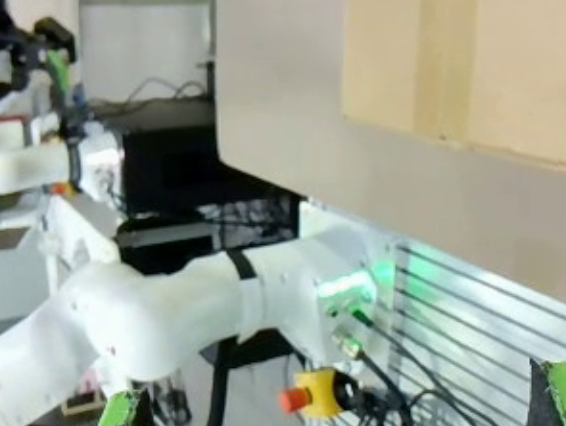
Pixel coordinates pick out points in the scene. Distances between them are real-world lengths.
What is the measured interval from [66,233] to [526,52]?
153.3 cm

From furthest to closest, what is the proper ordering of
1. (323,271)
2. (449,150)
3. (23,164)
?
(23,164)
(323,271)
(449,150)

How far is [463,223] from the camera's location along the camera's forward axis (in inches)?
22.74

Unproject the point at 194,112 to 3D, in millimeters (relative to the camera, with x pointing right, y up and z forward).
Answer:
(-213, 242, 1653)

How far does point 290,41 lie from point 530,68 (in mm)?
431

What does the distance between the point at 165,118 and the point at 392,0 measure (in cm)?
118.8

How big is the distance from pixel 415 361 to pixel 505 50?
0.498m

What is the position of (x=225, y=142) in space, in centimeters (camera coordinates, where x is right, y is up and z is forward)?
(-7.8, 9.5, 93.4)

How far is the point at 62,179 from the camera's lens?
1528mm

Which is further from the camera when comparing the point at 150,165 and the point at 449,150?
the point at 150,165

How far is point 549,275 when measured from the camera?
0.502 metres

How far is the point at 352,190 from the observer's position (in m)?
0.709

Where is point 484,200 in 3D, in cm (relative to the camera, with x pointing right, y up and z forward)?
(16.6, 1.1, 55.6)

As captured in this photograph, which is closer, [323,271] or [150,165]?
[323,271]

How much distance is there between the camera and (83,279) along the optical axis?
74.1 centimetres

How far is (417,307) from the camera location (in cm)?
78.5

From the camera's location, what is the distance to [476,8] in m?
0.404

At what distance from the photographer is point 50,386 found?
690 millimetres

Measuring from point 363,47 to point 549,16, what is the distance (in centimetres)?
17.2

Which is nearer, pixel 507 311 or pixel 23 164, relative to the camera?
pixel 507 311

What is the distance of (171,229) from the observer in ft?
5.319

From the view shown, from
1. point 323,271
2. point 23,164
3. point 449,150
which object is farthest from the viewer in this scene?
point 23,164

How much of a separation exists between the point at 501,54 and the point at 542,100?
4.0 cm
